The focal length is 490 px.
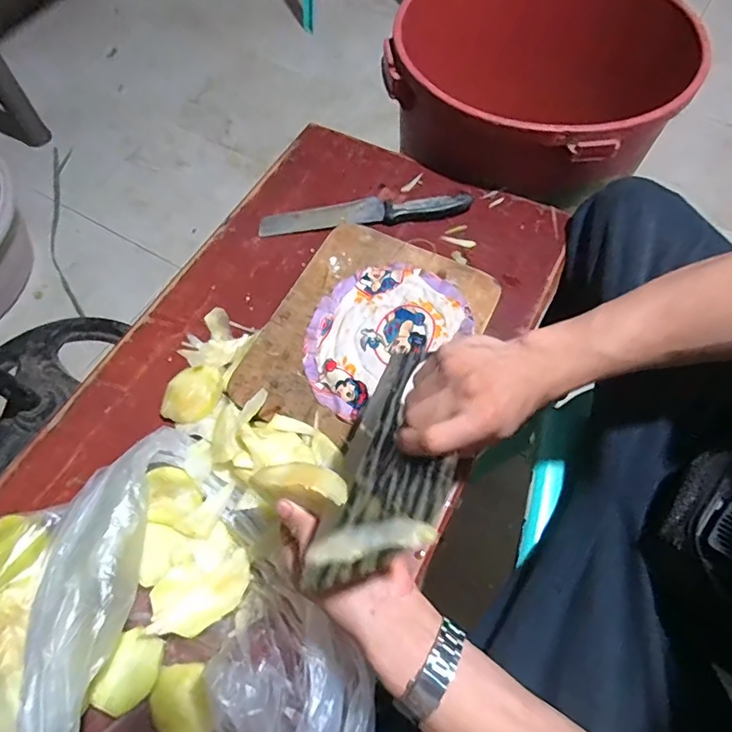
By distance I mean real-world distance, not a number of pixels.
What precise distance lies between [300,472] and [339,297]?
28.4cm

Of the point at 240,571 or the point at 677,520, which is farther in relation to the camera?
the point at 240,571

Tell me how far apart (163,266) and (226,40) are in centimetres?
79.5

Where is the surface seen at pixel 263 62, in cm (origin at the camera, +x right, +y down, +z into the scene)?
(-30.7, -90.4, 146.4)

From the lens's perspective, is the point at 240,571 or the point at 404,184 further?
the point at 404,184

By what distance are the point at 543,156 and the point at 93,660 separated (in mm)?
779

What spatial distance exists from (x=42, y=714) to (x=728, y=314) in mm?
551

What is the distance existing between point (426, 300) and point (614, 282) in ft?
0.745

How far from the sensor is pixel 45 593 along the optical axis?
1.279ft

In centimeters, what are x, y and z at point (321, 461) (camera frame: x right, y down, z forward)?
(-4.6, 9.7, 50.1)

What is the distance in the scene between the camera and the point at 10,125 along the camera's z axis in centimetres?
142.1

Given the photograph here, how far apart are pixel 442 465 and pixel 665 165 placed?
1262mm

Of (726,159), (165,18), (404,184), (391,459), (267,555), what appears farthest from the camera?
(165,18)

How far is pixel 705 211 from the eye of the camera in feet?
4.110

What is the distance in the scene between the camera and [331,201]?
721 millimetres

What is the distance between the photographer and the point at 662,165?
1228 millimetres

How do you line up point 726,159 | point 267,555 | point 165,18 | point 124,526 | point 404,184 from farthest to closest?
point 165,18
point 726,159
point 404,184
point 267,555
point 124,526

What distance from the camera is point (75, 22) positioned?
1.616 metres

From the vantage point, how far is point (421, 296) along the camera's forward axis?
0.597 meters

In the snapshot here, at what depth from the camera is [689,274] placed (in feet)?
1.206

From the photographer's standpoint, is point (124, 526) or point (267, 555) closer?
point (124, 526)

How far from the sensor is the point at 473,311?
0.595 metres

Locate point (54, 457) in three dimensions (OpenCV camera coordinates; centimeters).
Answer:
(-34.4, 10.1, 54.0)
